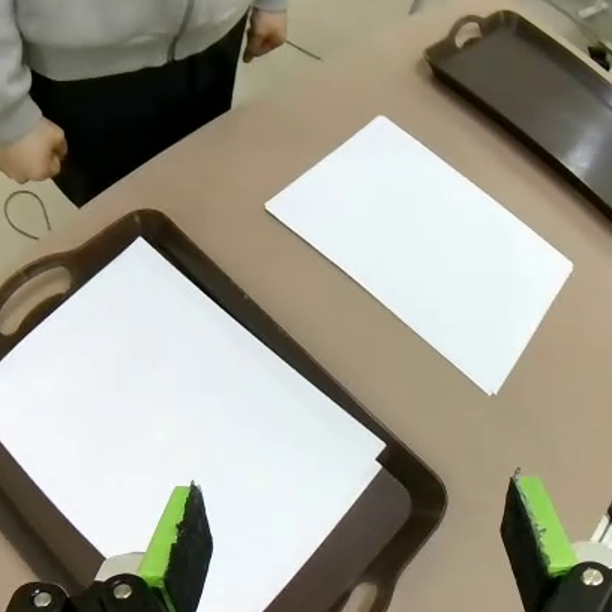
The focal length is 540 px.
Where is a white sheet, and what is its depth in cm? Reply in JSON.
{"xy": [438, 252], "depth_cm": 56.5}
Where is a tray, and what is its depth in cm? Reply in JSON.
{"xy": [512, 69], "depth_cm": 73.8}
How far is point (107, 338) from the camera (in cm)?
44.4
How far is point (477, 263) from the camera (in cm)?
57.2
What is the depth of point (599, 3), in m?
2.727
